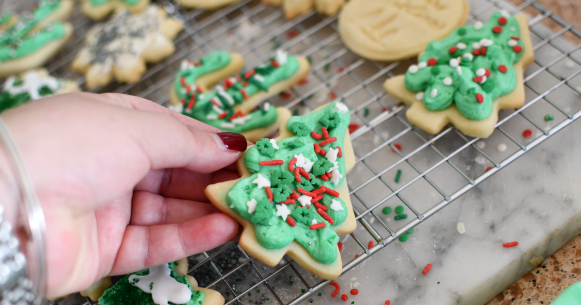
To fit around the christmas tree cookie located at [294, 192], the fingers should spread 2.7 inches.
